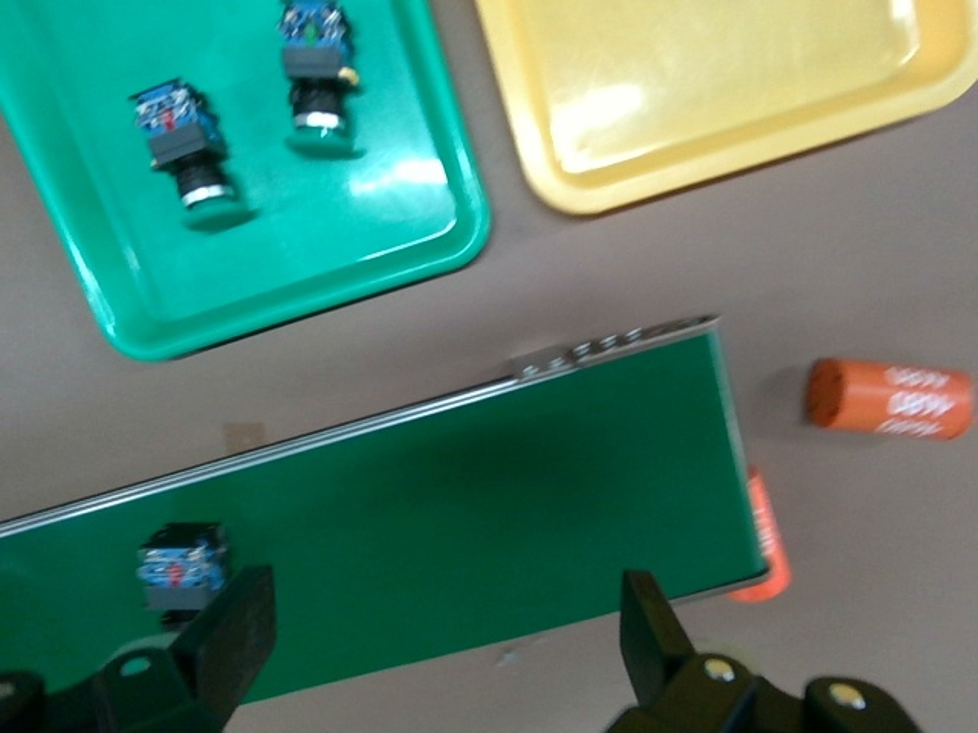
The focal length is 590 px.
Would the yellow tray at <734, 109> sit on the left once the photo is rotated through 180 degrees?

yes

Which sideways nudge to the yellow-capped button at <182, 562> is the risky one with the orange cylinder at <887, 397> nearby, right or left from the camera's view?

right

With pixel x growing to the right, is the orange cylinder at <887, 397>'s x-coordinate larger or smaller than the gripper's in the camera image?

larger

